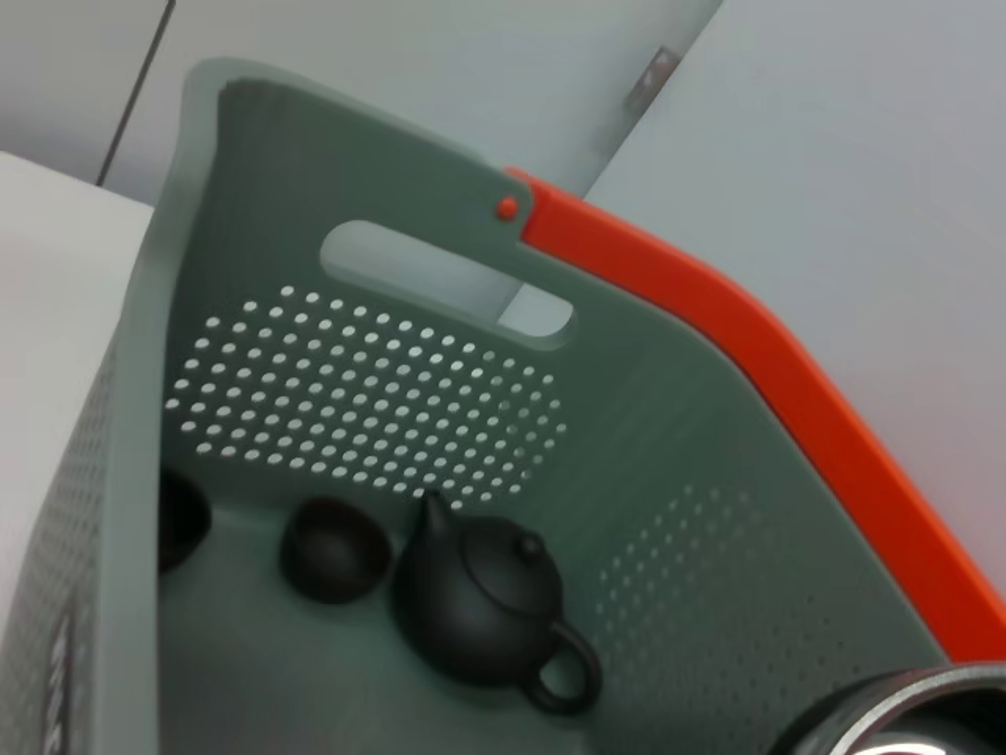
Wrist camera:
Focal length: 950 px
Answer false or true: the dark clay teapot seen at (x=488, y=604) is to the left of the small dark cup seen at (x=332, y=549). False
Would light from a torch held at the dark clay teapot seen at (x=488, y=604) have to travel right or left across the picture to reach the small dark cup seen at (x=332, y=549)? Left
